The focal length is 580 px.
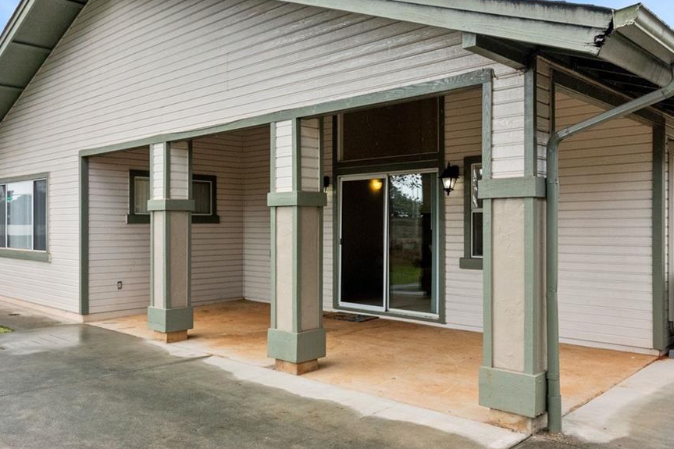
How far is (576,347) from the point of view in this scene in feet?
22.1

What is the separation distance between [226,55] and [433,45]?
271 centimetres

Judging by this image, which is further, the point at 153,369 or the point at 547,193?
the point at 153,369

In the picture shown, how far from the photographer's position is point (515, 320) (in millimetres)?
4095

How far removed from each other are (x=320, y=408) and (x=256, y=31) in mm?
3851

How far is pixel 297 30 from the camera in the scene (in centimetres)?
566

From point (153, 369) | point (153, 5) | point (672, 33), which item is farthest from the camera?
point (153, 5)

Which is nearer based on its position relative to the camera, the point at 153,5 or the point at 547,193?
the point at 547,193

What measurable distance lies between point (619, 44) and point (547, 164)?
34.9 inches

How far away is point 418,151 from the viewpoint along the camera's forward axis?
8015 millimetres

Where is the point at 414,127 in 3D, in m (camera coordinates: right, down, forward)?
(1.02, -1.29, 8.05)

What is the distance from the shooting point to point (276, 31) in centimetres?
586

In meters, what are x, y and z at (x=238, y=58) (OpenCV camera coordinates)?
(-1.07, -1.76, 6.27)

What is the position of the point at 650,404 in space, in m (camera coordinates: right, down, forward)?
(2.46, 1.44, 4.65)

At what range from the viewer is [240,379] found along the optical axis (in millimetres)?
5328

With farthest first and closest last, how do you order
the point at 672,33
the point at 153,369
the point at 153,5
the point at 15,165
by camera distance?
the point at 15,165 > the point at 153,5 > the point at 153,369 > the point at 672,33

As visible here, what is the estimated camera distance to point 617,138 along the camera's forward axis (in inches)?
262

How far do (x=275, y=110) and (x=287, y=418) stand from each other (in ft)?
9.99

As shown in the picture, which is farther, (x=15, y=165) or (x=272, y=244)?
(x=15, y=165)

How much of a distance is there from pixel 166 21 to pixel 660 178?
594 centimetres

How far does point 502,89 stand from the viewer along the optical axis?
4191mm

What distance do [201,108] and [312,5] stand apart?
228 centimetres

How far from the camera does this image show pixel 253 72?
6095 mm
